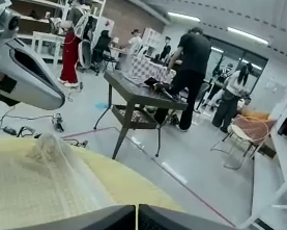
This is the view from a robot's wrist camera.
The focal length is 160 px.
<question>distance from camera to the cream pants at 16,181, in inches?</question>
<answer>6.6 inches.</answer>
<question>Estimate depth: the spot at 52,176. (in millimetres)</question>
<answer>206 millimetres.</answer>
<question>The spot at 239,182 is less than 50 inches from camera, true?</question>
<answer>No.</answer>
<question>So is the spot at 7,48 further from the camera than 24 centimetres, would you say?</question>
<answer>No.</answer>
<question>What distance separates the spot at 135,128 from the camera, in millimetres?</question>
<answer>1387 millimetres.</answer>
